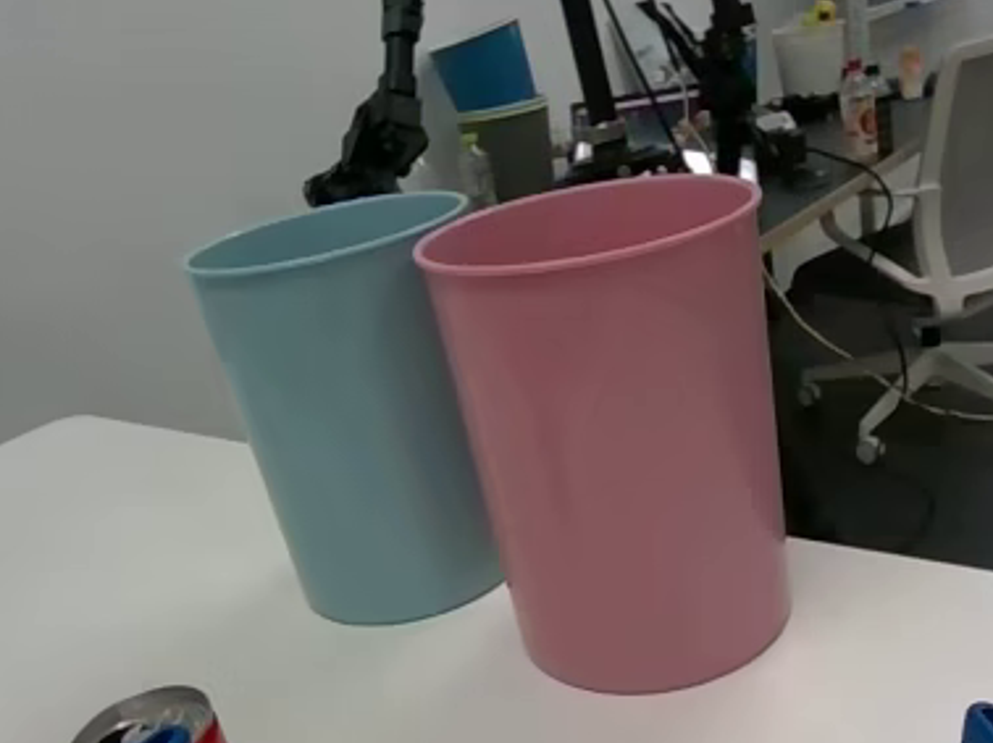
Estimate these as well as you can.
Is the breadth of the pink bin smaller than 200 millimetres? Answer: Yep.
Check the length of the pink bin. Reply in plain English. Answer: Estimated 267 millimetres.
